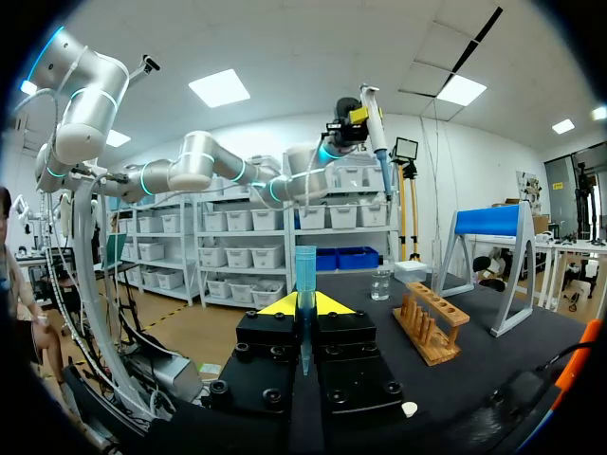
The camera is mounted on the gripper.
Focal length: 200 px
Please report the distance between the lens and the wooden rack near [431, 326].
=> 0.9 feet
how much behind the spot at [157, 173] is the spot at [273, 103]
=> 6.0 feet
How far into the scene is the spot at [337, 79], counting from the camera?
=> 6.1 feet
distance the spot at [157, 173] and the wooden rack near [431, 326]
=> 2.7 feet
